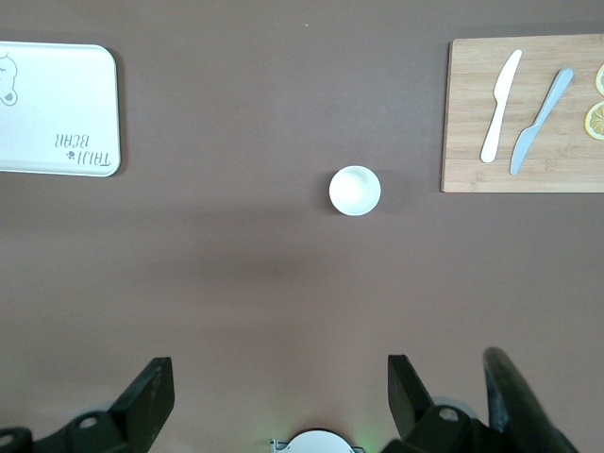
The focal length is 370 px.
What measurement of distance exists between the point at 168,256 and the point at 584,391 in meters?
0.818

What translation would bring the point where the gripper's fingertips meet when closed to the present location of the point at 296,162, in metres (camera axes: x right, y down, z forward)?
(-0.001, -0.173, 0.469)

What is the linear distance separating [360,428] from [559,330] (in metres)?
0.417

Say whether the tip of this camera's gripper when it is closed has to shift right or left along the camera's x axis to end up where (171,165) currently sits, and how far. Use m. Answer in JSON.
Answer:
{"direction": "left", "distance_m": 0.226}

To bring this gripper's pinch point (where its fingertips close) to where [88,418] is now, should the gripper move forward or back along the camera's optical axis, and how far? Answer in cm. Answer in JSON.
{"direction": "back", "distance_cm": 6.0}

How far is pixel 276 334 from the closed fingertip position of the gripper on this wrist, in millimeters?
557

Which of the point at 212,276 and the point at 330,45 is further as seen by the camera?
the point at 212,276

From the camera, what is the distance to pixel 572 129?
576 millimetres

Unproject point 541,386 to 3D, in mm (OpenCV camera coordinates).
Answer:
(447, 298, 680)

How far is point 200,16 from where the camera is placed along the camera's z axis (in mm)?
597

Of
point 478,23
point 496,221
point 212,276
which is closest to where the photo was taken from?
point 478,23

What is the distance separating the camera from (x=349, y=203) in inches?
23.42

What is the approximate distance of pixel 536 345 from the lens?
665 mm

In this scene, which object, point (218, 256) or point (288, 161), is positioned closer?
point (288, 161)

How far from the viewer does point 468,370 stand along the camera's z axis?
68.5cm

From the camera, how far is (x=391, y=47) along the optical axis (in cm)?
58.5

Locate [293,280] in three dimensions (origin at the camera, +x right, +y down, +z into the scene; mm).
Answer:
(-18, 97, 676)

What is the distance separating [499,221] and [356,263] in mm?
257

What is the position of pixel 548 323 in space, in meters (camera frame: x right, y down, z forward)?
(0.443, 0.172, 0.654)

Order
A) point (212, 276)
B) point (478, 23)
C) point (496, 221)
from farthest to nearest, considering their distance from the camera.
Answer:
point (212, 276)
point (496, 221)
point (478, 23)

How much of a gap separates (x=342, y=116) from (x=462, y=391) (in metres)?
0.561

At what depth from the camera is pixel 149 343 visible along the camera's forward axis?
0.725 m

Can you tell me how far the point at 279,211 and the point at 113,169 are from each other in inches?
12.21

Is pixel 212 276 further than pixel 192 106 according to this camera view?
Yes

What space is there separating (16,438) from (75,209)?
687 mm

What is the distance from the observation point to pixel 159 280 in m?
0.696

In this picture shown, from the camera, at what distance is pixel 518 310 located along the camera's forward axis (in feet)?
2.147
